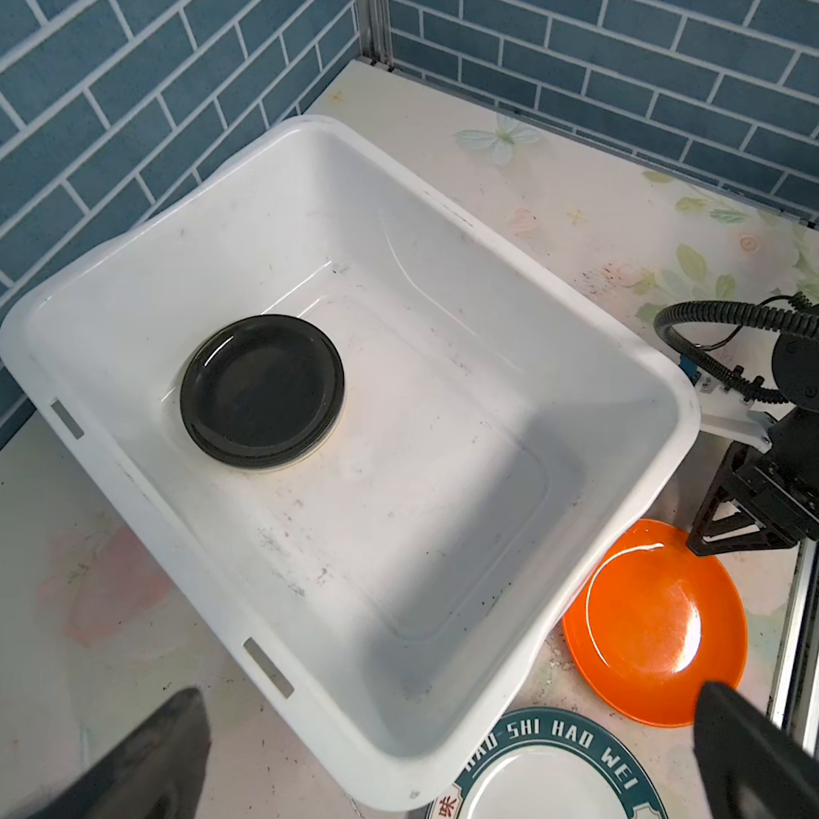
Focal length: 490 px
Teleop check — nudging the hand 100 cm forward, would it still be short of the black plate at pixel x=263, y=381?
No.
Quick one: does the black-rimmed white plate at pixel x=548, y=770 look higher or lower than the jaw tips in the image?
Lower.
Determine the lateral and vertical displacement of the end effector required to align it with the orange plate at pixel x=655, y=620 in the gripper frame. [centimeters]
right: 18.1, then down: 24.1
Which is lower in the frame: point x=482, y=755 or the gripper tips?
Point x=482, y=755.
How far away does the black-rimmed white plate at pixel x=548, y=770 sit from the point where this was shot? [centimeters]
37.2
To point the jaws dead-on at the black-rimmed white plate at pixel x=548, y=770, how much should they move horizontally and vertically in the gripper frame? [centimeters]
right: 8.0, then down: 29.8
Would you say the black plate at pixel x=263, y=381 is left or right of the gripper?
left
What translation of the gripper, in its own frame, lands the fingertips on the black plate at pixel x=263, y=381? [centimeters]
left: 17.1, then down: 9.4, then forward: 38.4
